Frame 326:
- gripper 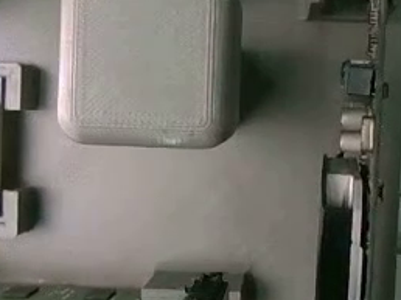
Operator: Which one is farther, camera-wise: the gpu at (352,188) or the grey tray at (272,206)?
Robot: The grey tray is the more distant one.
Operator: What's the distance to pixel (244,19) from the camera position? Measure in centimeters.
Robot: That's 23.5 cm.
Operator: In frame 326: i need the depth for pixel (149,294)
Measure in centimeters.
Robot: 22.4 cm, roughly.
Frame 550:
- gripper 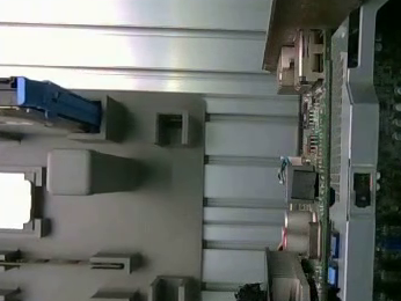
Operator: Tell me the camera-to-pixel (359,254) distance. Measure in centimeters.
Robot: Estimated at 24.9 cm.
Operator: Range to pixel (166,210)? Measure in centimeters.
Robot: Pixel (166,210) sits about 42.8 cm away.
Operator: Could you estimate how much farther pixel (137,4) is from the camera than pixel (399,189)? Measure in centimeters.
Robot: Roughly 6.2 cm farther from the camera.
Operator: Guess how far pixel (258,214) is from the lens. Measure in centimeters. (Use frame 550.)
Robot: Estimated at 42.1 cm.
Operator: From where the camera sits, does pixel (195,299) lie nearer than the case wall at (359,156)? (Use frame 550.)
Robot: no
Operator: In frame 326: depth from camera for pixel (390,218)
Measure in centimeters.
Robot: 23.5 cm, roughly.
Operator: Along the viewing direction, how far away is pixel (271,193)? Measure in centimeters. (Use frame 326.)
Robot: Around 24.0 cm.
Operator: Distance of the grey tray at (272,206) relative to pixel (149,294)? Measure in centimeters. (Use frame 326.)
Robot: ~5.6 cm
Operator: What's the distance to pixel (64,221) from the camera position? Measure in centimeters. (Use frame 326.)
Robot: Depth: 25.1 cm.
